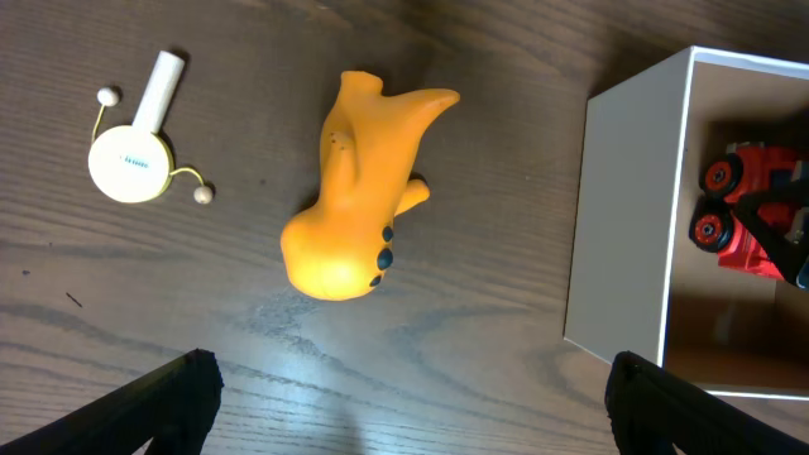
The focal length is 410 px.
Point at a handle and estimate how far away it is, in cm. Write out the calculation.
Pixel: (156, 100)
Edges: (145, 129), (173, 55)
Size in the image = √((173 - 145)² + (129 - 55)²) = 79 px
Actual size ≈ 5.2 cm
Distance = focal length · actual size / size in the image = 410 · 5.2 / 79 = 27.0 cm
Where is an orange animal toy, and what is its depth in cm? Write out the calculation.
Pixel: (338, 234)
Edges: (323, 299), (400, 95)
Size in the image = √((400 - 323)² + (299 - 95)²) = 218 px
Actual size ≈ 13.0 cm
Distance = focal length · actual size / size in the image = 410 · 13.0 / 218 = 24.4 cm
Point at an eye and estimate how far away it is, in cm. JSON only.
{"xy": [386, 254], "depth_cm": 24.3}
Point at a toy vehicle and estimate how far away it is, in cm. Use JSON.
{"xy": [756, 168], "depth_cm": 28.7}
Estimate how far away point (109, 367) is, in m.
0.277
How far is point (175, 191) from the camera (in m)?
0.280
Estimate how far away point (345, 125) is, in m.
0.232
